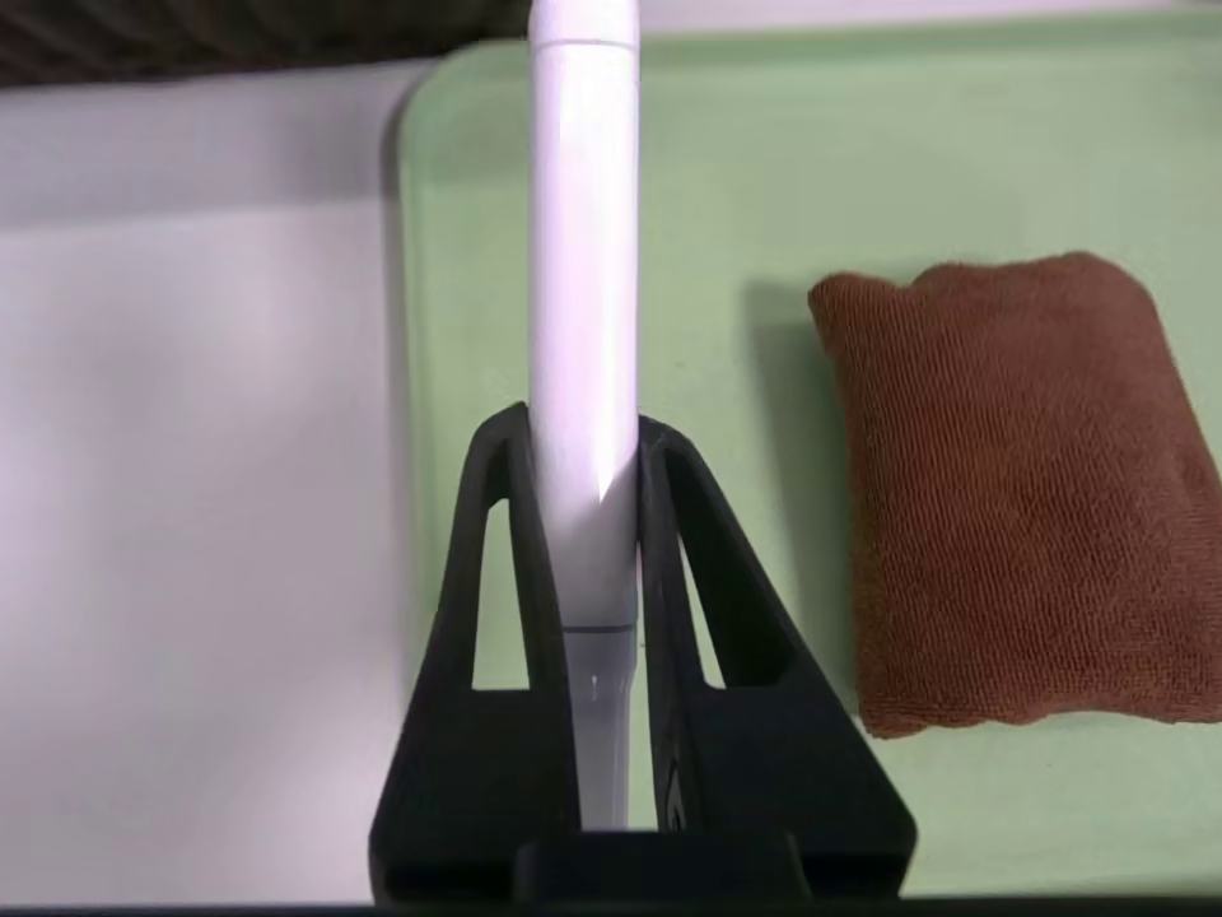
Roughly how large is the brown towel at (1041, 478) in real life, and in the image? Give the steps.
True size ≈ 10.6 cm
Edges: (1015, 264), (1071, 709)
Size in the image = sqrt((1071 - 1015)^2 + (709 - 264)^2) = 449 px
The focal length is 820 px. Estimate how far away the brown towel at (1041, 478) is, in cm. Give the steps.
Depth = focal length * true size / size in the image = 820 * 10.6 / 449 = 19.4 cm
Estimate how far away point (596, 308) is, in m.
0.102
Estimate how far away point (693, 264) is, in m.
0.253
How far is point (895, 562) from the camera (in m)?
0.199
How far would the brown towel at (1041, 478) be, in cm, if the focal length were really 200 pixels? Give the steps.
Depth = focal length * true size / size in the image = 200 * 10.6 / 449 = 4.7 cm
